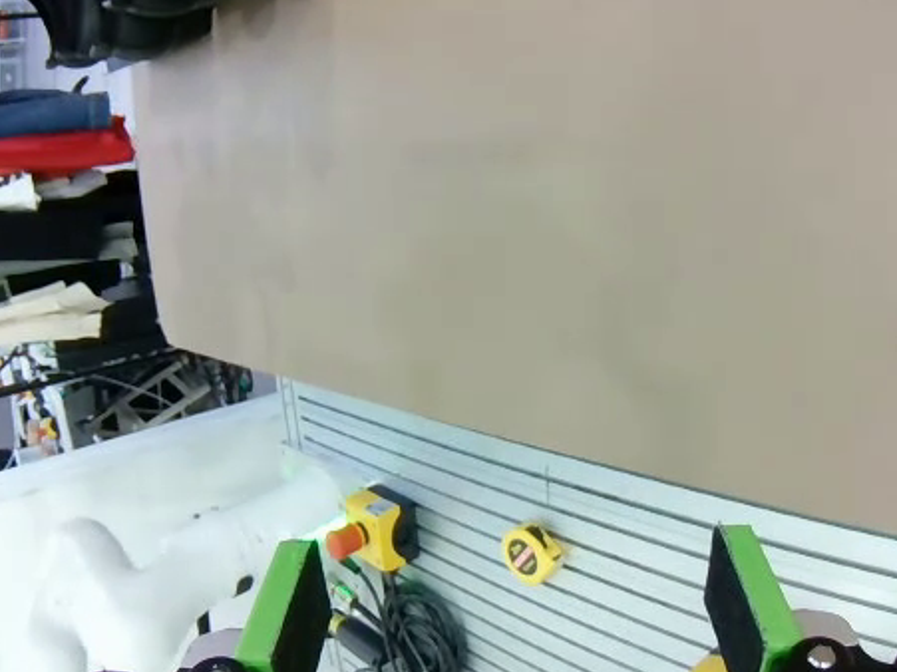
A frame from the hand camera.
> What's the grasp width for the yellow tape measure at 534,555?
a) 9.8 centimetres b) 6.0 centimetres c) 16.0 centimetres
b)
